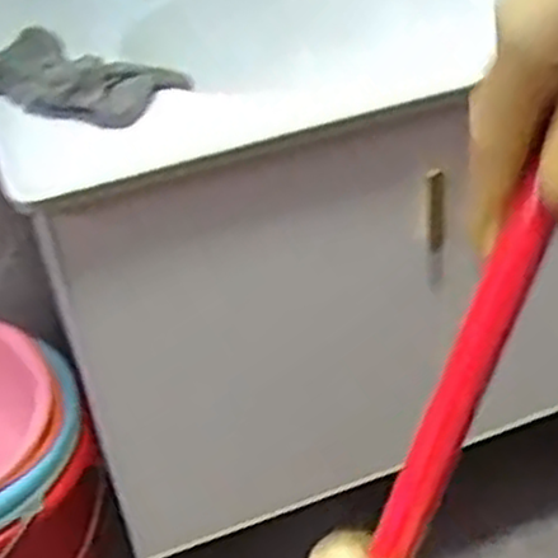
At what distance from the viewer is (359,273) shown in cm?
94.8

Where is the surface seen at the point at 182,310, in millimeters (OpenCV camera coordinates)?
(-89, 29, 874)

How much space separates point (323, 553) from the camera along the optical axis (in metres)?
0.47

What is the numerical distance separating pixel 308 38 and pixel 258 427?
1.575ft

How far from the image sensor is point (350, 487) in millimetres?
1113

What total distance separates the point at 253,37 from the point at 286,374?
0.40 meters

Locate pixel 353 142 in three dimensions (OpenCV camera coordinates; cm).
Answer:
(6.5, -11.7, 81.0)

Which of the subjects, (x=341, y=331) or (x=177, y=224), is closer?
(x=177, y=224)

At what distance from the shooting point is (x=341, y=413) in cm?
105.7

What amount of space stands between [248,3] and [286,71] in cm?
10.0

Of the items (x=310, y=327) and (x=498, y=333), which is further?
(x=310, y=327)

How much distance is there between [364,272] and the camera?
0.95 meters

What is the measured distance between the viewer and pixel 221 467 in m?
1.03

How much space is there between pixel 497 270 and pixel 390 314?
0.60 meters

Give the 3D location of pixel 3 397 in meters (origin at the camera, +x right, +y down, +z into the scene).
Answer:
(-0.369, 0.158, 1.276)

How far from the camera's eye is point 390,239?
931 mm

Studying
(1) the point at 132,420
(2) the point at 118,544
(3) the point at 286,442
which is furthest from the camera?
(2) the point at 118,544

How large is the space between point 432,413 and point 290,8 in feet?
2.66

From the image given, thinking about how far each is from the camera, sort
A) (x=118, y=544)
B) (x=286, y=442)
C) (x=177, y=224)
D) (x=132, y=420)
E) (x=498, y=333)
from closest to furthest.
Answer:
1. (x=498, y=333)
2. (x=177, y=224)
3. (x=132, y=420)
4. (x=286, y=442)
5. (x=118, y=544)

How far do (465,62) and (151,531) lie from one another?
2.495 ft

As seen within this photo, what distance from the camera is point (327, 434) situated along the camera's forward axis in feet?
3.49

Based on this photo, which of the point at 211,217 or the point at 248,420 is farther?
the point at 248,420

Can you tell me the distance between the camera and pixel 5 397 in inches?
50.35
